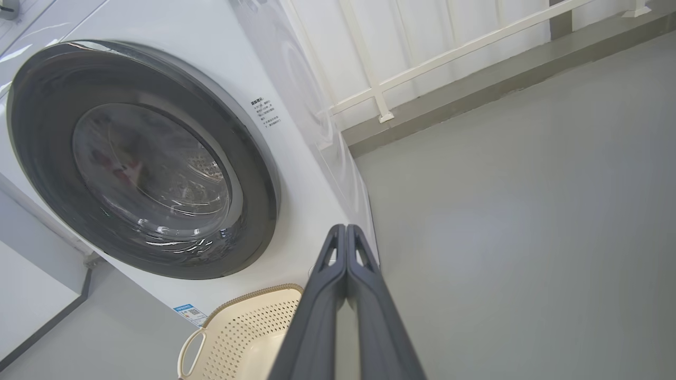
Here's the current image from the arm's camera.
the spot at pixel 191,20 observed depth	34 cm
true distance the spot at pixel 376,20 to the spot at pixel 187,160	97 cm
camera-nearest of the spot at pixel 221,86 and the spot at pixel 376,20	the spot at pixel 221,86
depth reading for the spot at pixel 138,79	35 cm
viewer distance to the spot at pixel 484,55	115 cm
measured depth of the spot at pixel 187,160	48 cm
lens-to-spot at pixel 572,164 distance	62 cm
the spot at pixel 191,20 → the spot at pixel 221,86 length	9 cm
